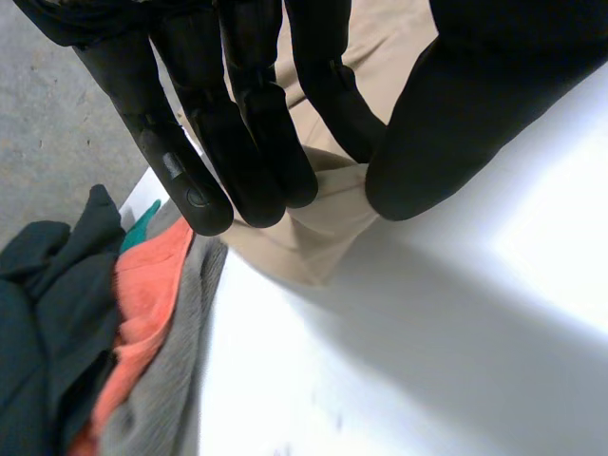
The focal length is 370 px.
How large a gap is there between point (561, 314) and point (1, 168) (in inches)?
27.64

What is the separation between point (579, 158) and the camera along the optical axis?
211mm

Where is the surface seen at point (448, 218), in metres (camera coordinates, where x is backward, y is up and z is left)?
(-0.240, 0.008, -0.093)

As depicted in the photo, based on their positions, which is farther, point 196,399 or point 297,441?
point 196,399

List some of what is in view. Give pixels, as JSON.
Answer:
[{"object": "tan cloth", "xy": [313, 247]}]

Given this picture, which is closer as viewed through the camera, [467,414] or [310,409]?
[467,414]

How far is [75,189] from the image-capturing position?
0.617 meters

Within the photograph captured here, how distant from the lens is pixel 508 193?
0.226m

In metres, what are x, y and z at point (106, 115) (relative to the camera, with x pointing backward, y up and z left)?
(-0.611, 0.191, 0.327)

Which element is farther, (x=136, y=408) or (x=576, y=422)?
(x=136, y=408)

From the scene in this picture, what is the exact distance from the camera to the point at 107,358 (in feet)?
0.985

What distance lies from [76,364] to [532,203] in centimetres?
35.7

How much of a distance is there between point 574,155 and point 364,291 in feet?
0.486

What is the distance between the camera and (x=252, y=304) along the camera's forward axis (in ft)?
0.992

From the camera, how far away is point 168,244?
0.402 m

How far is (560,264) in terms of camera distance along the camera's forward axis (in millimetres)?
191

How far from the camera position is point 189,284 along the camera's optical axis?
0.323m

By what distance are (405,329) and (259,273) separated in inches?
5.33
